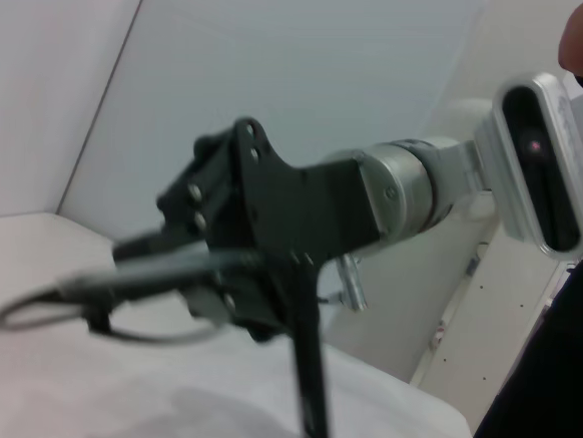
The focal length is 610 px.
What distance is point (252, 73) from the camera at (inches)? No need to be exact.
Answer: about 30 inches
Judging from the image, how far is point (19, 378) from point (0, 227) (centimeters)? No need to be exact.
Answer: about 31 centimeters
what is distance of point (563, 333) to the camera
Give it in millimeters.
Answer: about 1108 millimeters
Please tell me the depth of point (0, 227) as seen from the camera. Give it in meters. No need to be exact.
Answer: about 0.68 meters
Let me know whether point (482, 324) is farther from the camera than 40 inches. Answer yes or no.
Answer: yes
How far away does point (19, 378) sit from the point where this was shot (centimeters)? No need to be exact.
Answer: about 41 centimeters
